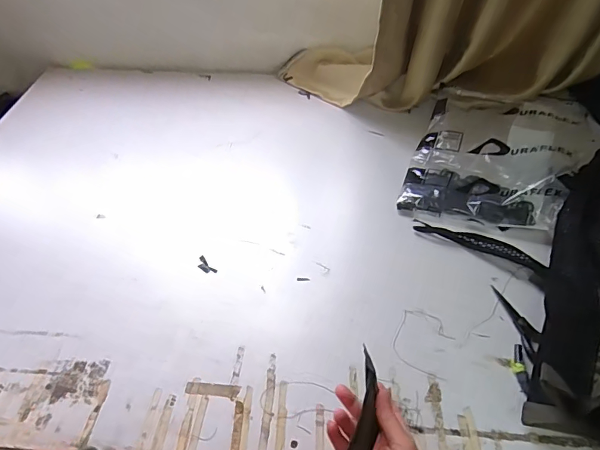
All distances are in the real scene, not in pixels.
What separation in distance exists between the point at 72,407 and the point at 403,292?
0.465 m

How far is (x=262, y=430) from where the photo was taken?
0.504 metres

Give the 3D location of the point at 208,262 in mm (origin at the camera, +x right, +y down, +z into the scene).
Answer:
(-146, 59, 666)

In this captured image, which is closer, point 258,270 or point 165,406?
point 165,406

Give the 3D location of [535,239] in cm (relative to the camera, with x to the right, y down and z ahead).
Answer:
(37.5, 2.2, 68.0)

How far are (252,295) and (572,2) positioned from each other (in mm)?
760

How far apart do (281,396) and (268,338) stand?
8.1 centimetres

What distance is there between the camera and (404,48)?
838 millimetres

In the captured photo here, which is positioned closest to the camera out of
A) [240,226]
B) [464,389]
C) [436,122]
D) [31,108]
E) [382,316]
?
[464,389]

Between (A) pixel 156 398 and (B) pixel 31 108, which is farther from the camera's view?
(B) pixel 31 108

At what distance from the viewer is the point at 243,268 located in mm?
662

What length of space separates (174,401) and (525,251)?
0.550 metres

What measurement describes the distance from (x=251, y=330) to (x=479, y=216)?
418 millimetres

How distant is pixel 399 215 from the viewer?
72.5 centimetres

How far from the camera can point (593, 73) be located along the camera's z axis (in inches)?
34.46

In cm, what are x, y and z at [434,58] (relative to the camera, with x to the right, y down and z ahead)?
(26.7, -33.0, 84.2)

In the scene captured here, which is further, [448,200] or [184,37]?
[184,37]

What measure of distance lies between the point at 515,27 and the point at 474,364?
2.229 feet

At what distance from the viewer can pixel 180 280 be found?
64.3 centimetres

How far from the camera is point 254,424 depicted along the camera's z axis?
508 mm

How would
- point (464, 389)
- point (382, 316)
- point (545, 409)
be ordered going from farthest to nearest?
point (382, 316) → point (464, 389) → point (545, 409)

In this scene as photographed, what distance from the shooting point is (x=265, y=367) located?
21.88 inches

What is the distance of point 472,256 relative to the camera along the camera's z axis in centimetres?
66.8
